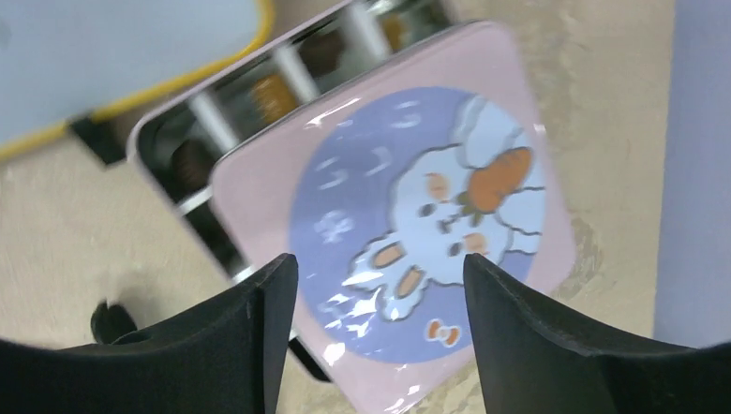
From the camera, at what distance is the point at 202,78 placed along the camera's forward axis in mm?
226

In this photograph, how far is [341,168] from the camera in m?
0.213

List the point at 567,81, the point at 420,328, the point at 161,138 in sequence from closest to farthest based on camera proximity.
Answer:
1. the point at 161,138
2. the point at 420,328
3. the point at 567,81

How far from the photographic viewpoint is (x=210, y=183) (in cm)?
19.7

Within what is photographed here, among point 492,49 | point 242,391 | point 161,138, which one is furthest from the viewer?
point 492,49

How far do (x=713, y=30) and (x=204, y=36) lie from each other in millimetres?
405

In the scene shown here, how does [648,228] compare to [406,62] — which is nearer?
[406,62]

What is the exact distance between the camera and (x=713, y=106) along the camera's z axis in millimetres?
343

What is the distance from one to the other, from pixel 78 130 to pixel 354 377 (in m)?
0.192

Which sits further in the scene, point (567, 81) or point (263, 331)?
point (567, 81)

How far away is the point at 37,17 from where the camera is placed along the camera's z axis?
0.165 m

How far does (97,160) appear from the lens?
8.53 inches

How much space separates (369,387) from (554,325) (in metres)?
0.179

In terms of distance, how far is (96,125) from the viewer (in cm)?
20.8

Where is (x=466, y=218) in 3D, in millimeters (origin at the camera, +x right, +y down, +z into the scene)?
(60, 7, 241)

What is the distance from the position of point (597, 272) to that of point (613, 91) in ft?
0.521

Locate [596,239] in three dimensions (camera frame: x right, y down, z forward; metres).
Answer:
(0.207, 0.029, 0.353)

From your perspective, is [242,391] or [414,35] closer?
[242,391]

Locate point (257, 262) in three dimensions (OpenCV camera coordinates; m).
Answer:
(-0.054, 0.028, 0.207)

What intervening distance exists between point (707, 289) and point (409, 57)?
379mm

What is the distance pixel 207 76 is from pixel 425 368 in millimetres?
210

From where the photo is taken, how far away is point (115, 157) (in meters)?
0.220

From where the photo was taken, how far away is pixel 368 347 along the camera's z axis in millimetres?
232
